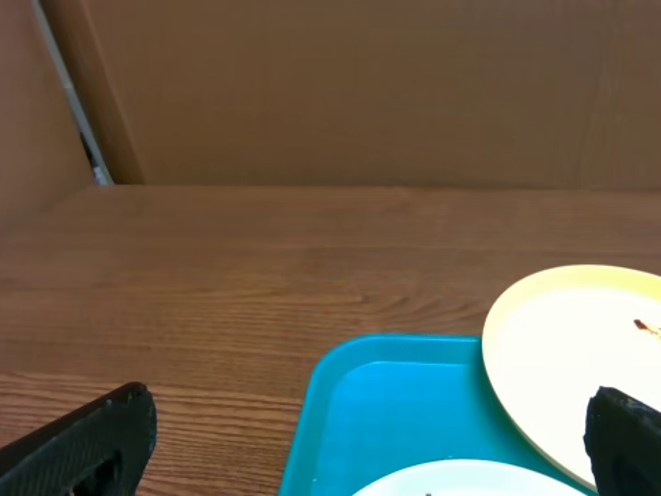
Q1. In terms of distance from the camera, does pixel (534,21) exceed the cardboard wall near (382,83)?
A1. no

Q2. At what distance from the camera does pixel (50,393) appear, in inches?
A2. Close to 13.2 in.

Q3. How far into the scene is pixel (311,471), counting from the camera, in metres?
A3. That's 0.251 m.

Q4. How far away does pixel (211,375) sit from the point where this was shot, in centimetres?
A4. About 33.3 cm from the camera.

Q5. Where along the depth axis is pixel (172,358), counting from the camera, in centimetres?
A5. Estimated at 35.2 cm.

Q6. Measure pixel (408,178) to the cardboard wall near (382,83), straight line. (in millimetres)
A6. They're about 130 mm apart.

